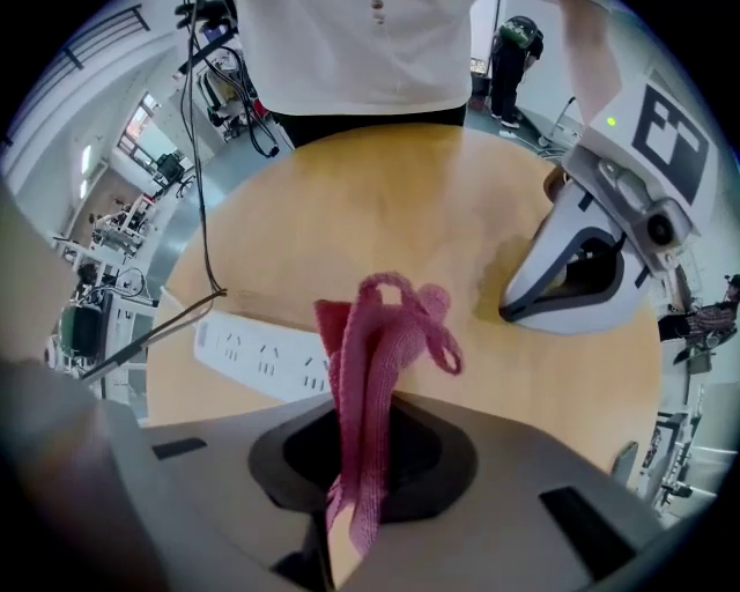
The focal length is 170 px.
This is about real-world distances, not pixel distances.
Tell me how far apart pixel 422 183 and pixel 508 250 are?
0.387 feet

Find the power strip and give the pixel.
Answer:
[260, 353]

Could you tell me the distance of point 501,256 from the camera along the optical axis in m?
0.142

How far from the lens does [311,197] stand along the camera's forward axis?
0.597ft

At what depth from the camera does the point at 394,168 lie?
18.3 cm

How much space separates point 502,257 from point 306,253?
19.0 centimetres

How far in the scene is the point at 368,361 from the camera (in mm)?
88

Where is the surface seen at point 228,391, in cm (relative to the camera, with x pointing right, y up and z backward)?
(-13.1, -8.4, -13.2)

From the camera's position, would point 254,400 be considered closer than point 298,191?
Yes

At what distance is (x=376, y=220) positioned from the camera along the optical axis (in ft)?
0.534

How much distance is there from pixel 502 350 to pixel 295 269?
0.645 feet

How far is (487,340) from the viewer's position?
12.5 centimetres

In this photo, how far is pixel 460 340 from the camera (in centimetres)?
12.8

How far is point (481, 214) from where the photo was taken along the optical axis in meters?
0.157

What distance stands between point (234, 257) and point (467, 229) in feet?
0.847

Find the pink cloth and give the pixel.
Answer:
(375,348)

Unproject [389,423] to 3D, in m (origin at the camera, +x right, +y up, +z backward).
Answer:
(0.012, -0.060, -0.077)

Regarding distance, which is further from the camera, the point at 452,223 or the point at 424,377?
the point at 452,223
